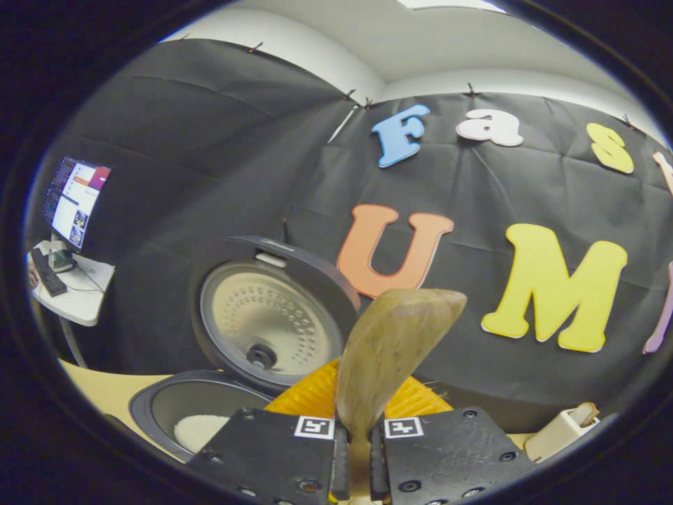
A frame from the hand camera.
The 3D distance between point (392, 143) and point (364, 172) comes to 7.3 in.
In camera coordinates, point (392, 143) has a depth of 32.0 in.
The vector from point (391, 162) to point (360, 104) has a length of 29.2 in.
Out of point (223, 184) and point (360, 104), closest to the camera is point (223, 184).
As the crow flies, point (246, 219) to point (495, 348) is 38.0 in.
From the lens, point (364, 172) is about 33.0 in away.
